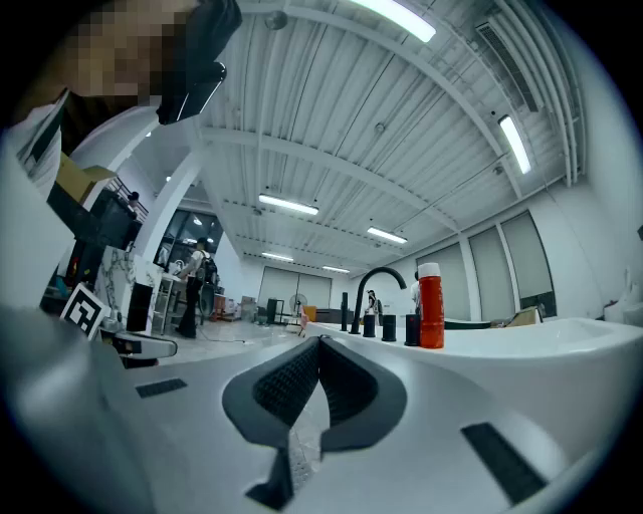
Along the camera's viewing axis, the surface at 441,266 is 3.57 m out.
The extra depth of the surface at 324,262 over the surface at 425,196 is 3.16 m.
Of the surface at 283,210 and the surface at 241,288, the one with the larger depth is the surface at 241,288.
Relative to the camera, the surface at 297,249 sits at a depth of 5.19 m.
From where the picture was taken, the surface at 360,140 is about 1.80 m away.
